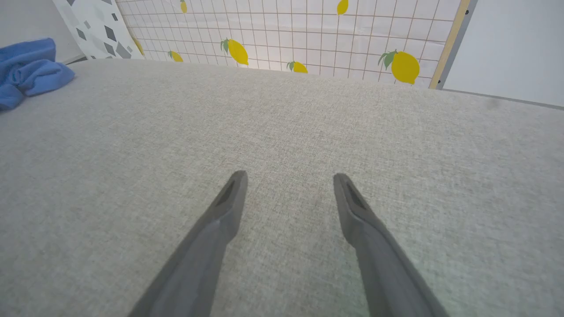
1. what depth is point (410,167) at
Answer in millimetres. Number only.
131
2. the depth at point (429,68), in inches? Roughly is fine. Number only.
24
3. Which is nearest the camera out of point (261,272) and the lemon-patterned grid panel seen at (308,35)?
point (261,272)
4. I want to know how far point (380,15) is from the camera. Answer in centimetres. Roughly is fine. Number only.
59
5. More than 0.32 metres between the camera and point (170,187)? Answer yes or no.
No.
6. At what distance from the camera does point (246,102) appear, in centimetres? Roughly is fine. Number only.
21
